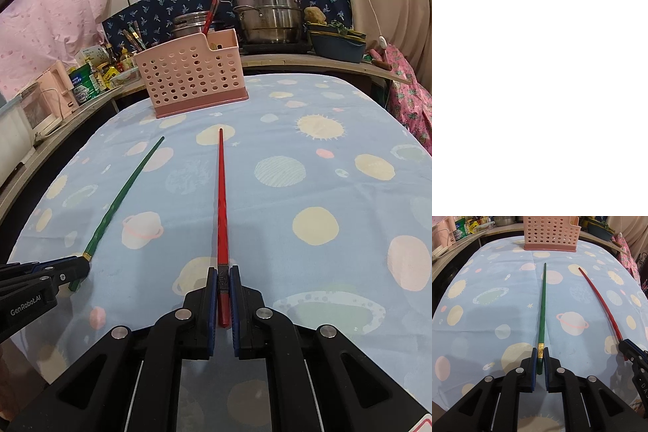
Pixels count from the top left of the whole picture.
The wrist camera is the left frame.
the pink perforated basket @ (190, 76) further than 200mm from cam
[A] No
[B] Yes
[B] Yes
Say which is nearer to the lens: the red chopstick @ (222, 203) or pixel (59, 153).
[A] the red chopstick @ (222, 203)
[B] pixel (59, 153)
[A] the red chopstick @ (222, 203)
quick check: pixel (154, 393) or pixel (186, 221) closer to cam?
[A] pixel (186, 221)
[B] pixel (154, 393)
[B] pixel (154, 393)
